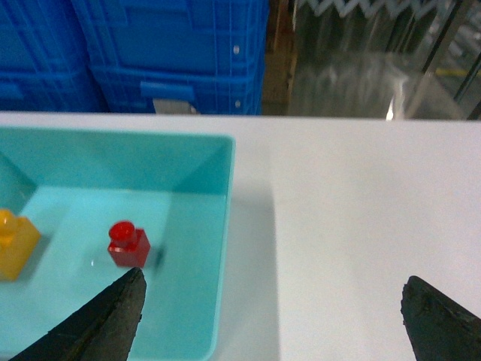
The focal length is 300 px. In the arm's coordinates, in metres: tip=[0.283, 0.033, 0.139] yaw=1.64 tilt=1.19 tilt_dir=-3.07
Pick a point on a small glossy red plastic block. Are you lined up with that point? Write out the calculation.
Small glossy red plastic block: pixel (129, 247)
Where the gripper would land if it went straight down: below the image
Gap right in the image ≈ -0.131 m
Gap up in the image ≈ 0.097 m
Image right, in the arm's axes = (cos(yaw), sin(yaw)) = (cos(1.64), sin(1.64)) = (-0.069, 0.998)
Image up, in the arm's axes = (-sin(yaw), cos(yaw)) = (-0.998, -0.069)
Move = gap right × image right + gap up × image up = -0.131 × (-0.069, 0.998) + 0.097 × (-0.998, -0.069) = (-0.088, -0.137) m
New position = tip + move = (0.283, 0.033) + (-0.088, -0.137) = (0.195, -0.104) m
Length of the move = √((-0.088)² + (-0.137)²) = 0.163 m
Lined up (within 0.02 m)? 0.163 ≥ 0.02, so no
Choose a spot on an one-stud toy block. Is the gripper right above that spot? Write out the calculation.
One-stud toy block: pixel (19, 235)
Where the gripper would land if it went straight down: below the image
Gap right in the image ≈ -0.256 m
Gap up in the image ≈ 0.113 m
Image right, in the arm's axes = (cos(yaw), sin(yaw)) = (cos(1.64), sin(1.64)) = (-0.069, 0.998)
Image up, in the arm's axes = (-sin(yaw), cos(yaw)) = (-0.998, -0.069)
Move = gap right × image right + gap up × image up = -0.256 × (-0.069, 0.998) + 0.113 × (-0.998, -0.069) = (-0.095, -0.263) m
New position = tip + move = (0.283, 0.033) + (-0.095, -0.263) = (0.188, -0.230) m
Length of the move = √((-0.095)² + (-0.263)²) = 0.280 m
Lined up (within 0.02 m)? 0.280 ≥ 0.02, so no
